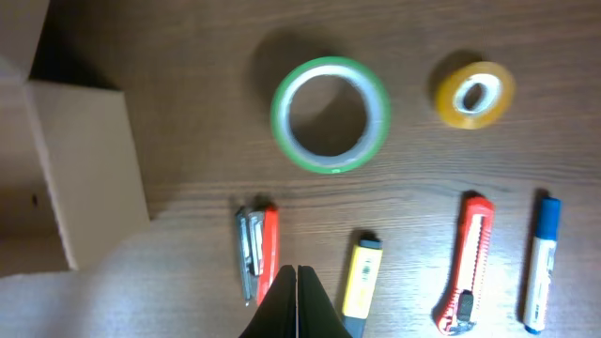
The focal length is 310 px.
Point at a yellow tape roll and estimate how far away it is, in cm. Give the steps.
Pixel: (486, 74)
Endpoints: (462, 69), (490, 123)
Span in the image = √((490 − 462)² + (123 − 69)²) = 61 px
Actual span ≈ 5.3 cm
Distance from the camera = focal length × actual span / span in the image = 310 × 5.3 / 61 = 26.9 cm
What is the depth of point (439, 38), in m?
0.267
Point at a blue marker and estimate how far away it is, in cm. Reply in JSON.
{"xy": [546, 235], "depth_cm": 28.0}
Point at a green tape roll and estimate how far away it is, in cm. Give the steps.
Pixel: (332, 66)
Endpoints: (271, 115), (389, 115)
Span in the image = 389 − 271 = 118 px
Actual span ≈ 9.1 cm
Distance from the camera = focal length × actual span / span in the image = 310 × 9.1 / 118 = 23.9 cm
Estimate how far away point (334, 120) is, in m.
0.286
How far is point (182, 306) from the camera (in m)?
0.332
